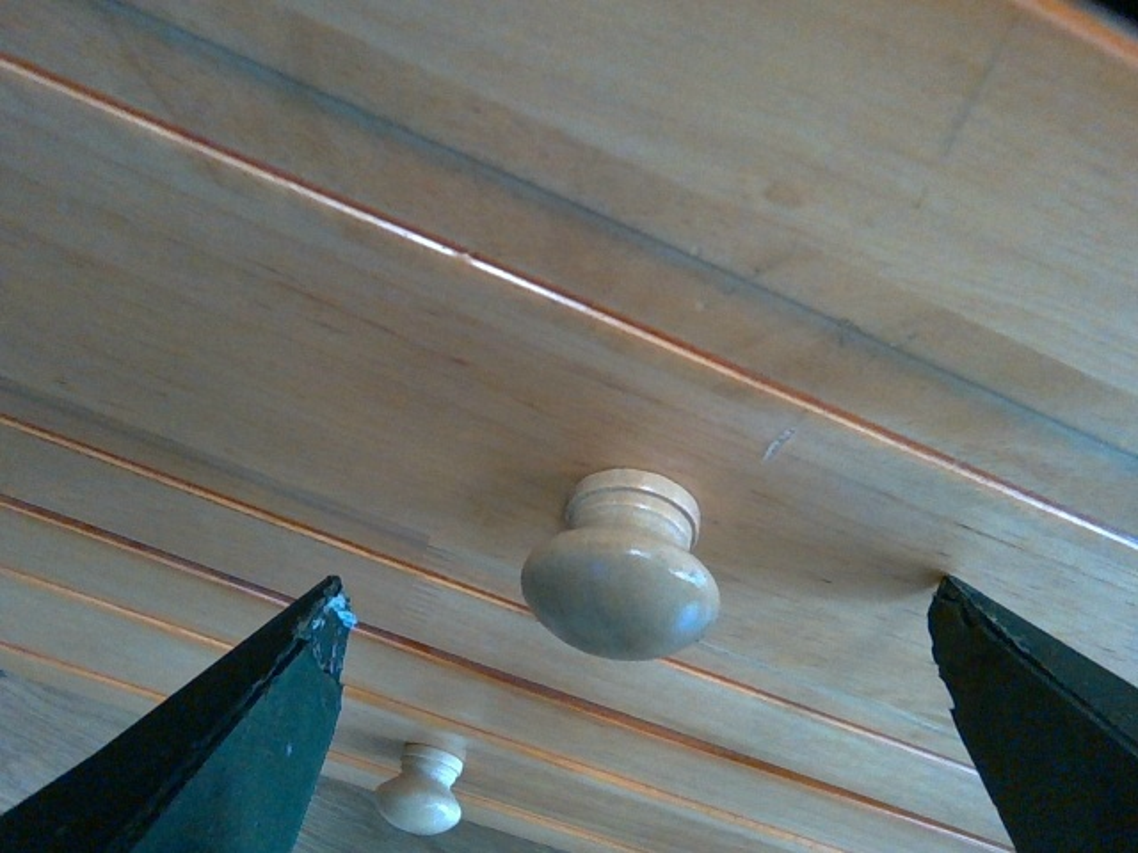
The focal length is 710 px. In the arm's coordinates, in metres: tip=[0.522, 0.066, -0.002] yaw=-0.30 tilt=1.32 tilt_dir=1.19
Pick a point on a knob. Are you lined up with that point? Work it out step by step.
Knob: at (621, 574)
Where the gripper would land if lowered vertically: (625, 594)
Gap right in the picture: about -0.008 m
Gap up in the picture: about -0.009 m, ignoring height (the point only appears above the landing spot because of the viewpoint)
Picture right, in the arm's axes = (cos(yaw), sin(yaw)) = (cos(-0.30), sin(-0.30)) = (0.955, -0.296)
Picture up, in the arm's axes = (-sin(yaw), cos(yaw)) = (0.296, 0.955)
Move = gap right * picture right + gap up * picture up = -0.008 * (0.955, -0.296) + (-0.009) * (0.296, 0.955) = (-0.010, -0.006) m
New position = tip + move = (0.522, 0.066) + (-0.010, -0.006) = (0.512, 0.060) m
Distance to move = sqrt((-0.010)^2 + (-0.006)^2) = 0.012 m
Lined up (within 0.02 m)? 0.012 < 0.02, so yes
